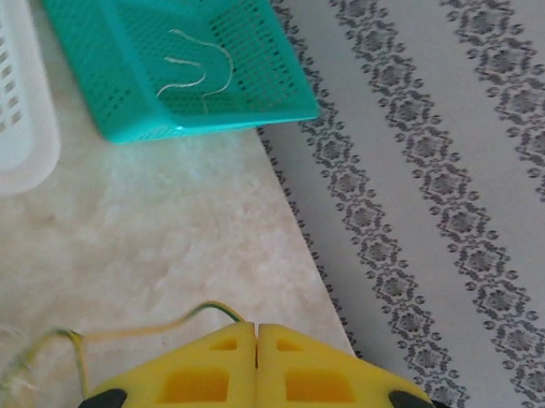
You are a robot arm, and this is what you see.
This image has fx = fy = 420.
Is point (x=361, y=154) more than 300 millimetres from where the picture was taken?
Yes

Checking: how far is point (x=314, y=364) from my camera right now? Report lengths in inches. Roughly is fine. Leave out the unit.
3

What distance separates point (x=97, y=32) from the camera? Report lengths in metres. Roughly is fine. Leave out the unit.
0.34

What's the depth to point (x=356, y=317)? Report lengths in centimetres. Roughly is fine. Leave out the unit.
71

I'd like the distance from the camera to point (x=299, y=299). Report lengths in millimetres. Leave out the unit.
577

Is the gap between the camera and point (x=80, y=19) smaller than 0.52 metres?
Yes

